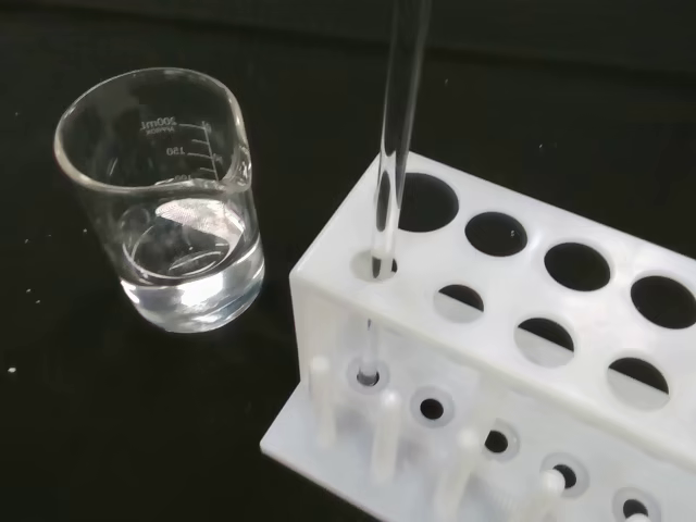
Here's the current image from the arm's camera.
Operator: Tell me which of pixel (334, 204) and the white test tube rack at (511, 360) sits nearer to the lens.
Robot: The white test tube rack at (511, 360)
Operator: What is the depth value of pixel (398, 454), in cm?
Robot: 26.6 centimeters
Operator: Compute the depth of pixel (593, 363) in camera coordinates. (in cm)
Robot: 19.8 centimeters
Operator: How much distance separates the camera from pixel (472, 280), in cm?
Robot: 21.5 centimeters
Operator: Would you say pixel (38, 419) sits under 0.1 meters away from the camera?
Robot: No
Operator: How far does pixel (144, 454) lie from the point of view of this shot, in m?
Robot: 0.273 meters
